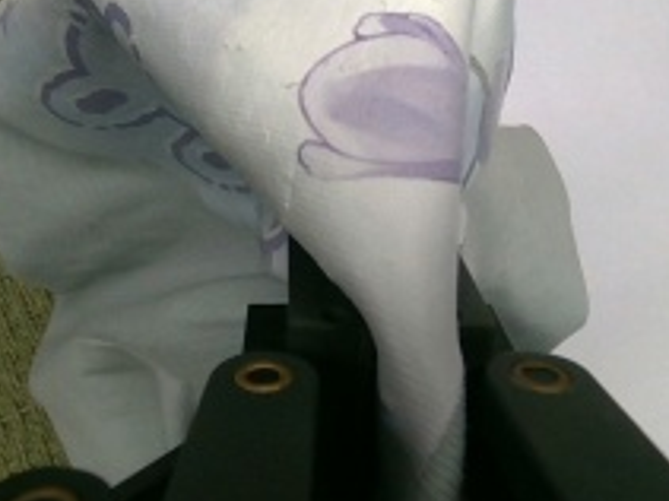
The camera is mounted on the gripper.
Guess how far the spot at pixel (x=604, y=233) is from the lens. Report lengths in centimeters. Around 40.2 cm.
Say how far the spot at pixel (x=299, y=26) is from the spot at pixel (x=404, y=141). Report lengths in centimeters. Around 2.0 cm.
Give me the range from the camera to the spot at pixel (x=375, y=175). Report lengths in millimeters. Around 78 mm.
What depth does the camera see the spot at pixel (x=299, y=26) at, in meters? Around 0.083 m.
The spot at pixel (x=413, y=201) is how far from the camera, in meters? Around 0.078 m.
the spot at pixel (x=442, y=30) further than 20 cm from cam No.
